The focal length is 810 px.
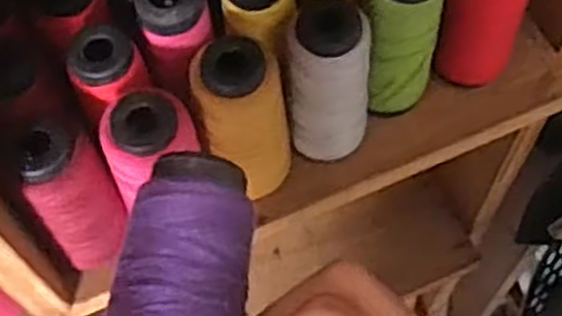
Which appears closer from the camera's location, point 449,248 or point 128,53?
point 128,53

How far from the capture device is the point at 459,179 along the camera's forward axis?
2.516ft

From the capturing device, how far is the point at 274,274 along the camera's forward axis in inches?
30.23

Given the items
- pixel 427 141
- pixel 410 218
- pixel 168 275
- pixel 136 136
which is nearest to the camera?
pixel 168 275

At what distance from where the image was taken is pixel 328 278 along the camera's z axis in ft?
0.819

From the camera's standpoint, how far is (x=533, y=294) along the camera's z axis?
0.720m

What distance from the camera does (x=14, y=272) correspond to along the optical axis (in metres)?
0.366

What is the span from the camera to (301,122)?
43.2cm

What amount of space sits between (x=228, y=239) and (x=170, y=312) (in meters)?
0.028

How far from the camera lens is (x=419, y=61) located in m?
0.435

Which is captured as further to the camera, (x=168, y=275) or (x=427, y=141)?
(x=427, y=141)

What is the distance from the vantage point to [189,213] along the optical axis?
0.243m

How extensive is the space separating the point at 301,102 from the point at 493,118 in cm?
12.9

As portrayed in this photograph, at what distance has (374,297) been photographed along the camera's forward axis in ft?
0.816

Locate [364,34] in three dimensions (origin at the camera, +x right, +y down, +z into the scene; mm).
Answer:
(40, -59, 386)

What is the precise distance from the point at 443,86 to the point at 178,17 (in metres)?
0.176

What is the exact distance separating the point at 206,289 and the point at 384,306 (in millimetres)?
54

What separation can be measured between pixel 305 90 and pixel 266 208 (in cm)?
7.9

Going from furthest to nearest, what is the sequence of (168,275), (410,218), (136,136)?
(410,218) → (136,136) → (168,275)

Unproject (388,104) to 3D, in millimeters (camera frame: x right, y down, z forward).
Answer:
(61, -30, 466)

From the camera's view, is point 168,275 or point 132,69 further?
point 132,69

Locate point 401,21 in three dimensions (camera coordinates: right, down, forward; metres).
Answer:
(0.059, -0.068, 0.402)

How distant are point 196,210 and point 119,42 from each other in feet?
0.508
